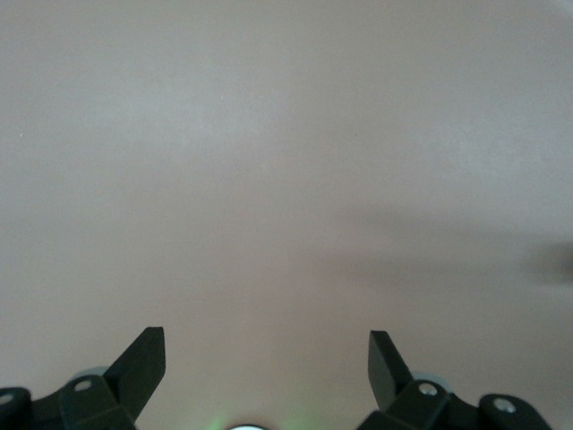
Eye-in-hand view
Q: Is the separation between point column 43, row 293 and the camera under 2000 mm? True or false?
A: true
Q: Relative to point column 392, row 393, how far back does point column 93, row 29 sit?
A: ~464 mm
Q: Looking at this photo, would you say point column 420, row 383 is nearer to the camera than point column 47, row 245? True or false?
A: true
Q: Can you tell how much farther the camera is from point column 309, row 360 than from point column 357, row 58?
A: ~98 mm
